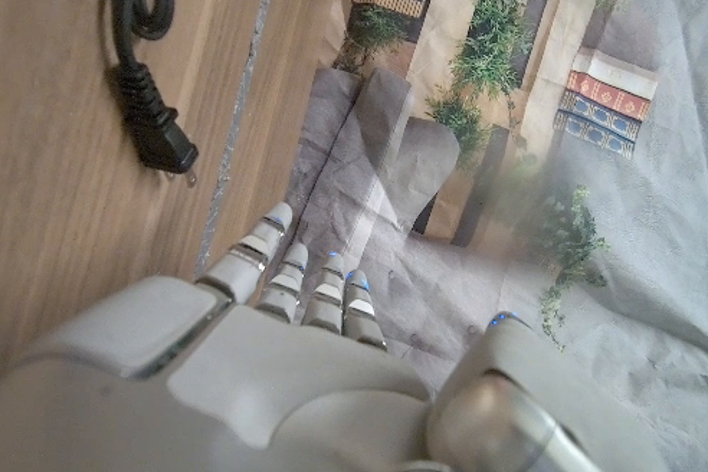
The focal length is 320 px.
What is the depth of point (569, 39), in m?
0.536
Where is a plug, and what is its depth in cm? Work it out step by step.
Position in the image: (166, 148)
Opposite edges: (129, 131), (172, 108)
Span in pixels = sqrt((172 - 129)^2 + (131 - 108)^2) = 49 px
Actual span: about 2.3 cm
Depth = focal length * actual span / span in pixels = 320 * 2.3 / 49 = 15.0 cm
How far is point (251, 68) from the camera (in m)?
0.274
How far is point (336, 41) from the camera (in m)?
0.536
